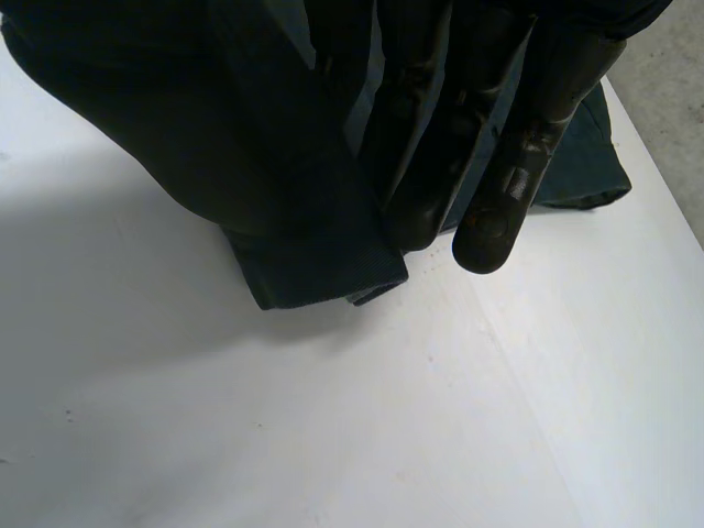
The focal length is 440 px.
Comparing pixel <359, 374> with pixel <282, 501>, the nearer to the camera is pixel <282, 501>.
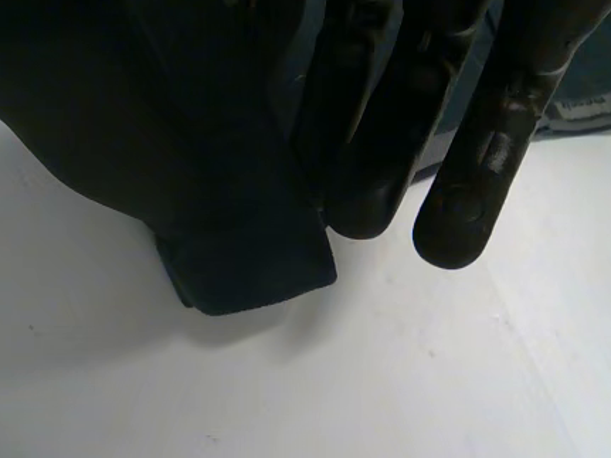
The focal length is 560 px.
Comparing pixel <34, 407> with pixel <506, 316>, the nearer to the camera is pixel <34, 407>.
